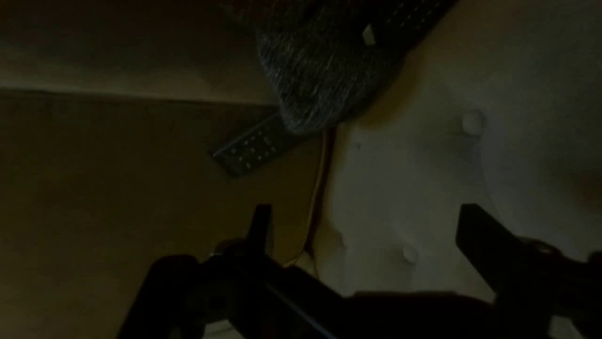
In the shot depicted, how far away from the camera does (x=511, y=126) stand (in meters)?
0.232

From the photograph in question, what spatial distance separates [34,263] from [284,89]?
35.4cm

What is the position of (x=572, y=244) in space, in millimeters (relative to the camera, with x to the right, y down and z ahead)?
(170, 47, 215)

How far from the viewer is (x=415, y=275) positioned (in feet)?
1.139

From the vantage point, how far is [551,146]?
0.702 ft

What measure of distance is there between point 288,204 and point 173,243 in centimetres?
15.0

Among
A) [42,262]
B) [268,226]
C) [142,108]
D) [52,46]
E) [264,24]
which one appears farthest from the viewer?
[42,262]

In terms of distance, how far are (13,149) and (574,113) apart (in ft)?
1.440

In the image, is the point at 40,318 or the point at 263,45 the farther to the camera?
the point at 40,318

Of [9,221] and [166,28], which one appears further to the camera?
[9,221]

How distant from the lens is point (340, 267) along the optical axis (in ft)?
1.516

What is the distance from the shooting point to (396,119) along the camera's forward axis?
1.021 feet

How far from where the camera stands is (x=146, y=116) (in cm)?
33.6

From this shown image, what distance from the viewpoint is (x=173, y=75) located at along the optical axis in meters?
0.317

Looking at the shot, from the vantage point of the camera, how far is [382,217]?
368 mm

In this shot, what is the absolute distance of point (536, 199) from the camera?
229mm

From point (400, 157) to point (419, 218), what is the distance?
2.37 inches

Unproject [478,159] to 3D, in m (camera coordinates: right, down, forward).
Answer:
(0.134, -0.007, 0.259)

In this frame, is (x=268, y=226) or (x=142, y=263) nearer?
(x=268, y=226)

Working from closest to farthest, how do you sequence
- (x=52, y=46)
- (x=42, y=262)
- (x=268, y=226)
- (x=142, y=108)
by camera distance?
(x=268, y=226) < (x=52, y=46) < (x=142, y=108) < (x=42, y=262)

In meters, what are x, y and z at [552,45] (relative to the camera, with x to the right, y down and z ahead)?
(0.145, -0.071, 0.198)

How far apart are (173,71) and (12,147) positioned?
0.164 metres

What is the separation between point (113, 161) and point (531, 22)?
36.4 centimetres
